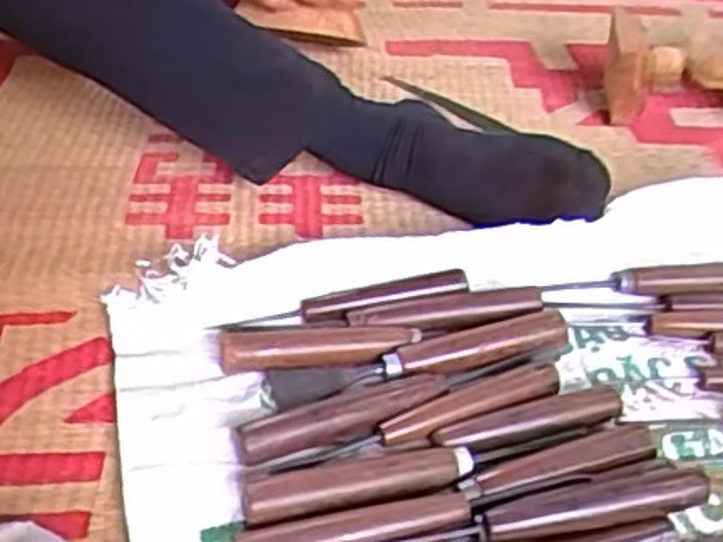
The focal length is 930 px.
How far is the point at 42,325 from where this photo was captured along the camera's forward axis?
22.25 inches

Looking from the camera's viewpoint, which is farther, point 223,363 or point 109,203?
point 109,203

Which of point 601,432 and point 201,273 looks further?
point 201,273

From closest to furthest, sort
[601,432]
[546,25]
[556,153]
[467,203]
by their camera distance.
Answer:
[601,432]
[556,153]
[467,203]
[546,25]

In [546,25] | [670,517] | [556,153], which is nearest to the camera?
[670,517]

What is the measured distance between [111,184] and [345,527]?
355 mm

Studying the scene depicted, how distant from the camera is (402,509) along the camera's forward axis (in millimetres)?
446

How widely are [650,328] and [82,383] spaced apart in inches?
13.39

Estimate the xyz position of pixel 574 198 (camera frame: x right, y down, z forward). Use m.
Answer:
(0.134, -0.046, 0.588)

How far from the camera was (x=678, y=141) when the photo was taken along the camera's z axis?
79.1 cm

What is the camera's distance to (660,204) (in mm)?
583

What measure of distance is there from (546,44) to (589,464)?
0.583 m

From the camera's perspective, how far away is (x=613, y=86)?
77.8 centimetres

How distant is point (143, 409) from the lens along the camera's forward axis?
0.503 meters

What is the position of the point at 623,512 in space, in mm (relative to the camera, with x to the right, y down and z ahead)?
(122, 113, 436)

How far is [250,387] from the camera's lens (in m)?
0.526

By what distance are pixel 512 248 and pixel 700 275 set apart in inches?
4.86

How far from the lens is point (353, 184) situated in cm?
70.1

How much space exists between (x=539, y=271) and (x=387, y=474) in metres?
0.190

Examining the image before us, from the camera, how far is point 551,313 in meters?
0.556

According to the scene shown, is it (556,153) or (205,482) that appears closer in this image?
(205,482)

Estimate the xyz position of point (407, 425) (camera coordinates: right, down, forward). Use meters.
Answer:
(0.025, 0.082, 0.496)

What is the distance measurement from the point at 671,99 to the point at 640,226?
28.7 centimetres
